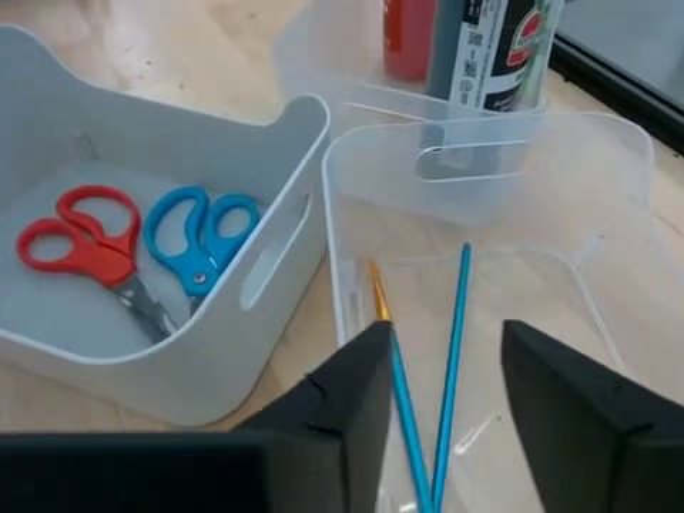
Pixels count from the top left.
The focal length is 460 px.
From what the wrist cam shows, up or down to be dead-on the blue shaft at pixel (442, 458)?
down
How far is the blue shaft at pixel (442, 458) in front of your fingers, counting only the gripper's forward direction, in mm?
50
With 70 mm more along my pointing direction, would I still be short of the scissors at pixel (100, 258)?
Yes
which way to nudge the arm for the scissors at pixel (100, 258), left or right
left
